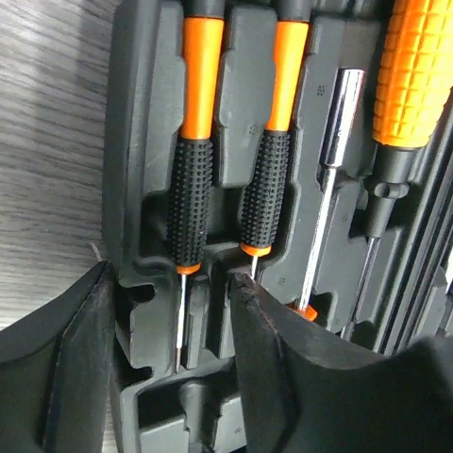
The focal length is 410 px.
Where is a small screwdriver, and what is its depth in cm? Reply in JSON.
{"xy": [204, 23], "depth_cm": 10.2}
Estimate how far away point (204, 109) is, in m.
0.11
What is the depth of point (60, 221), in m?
0.14
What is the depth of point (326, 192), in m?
0.15
